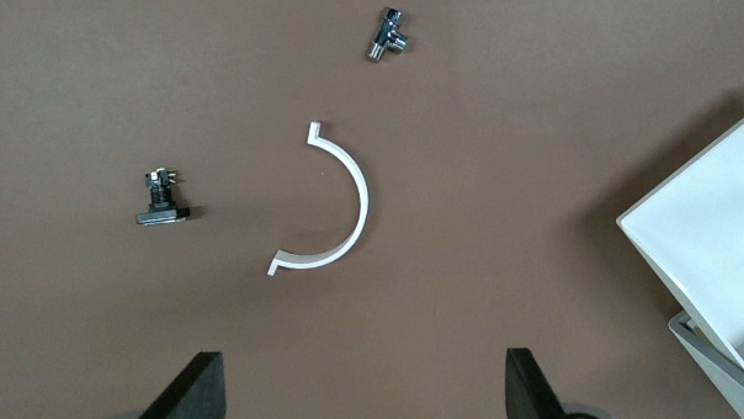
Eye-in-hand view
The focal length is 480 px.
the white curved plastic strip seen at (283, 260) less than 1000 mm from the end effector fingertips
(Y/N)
Y.

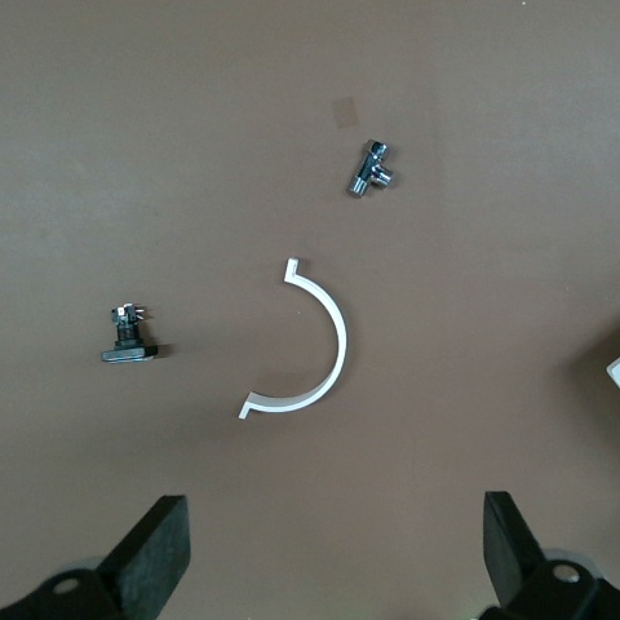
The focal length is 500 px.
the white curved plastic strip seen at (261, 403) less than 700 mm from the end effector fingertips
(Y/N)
Y.

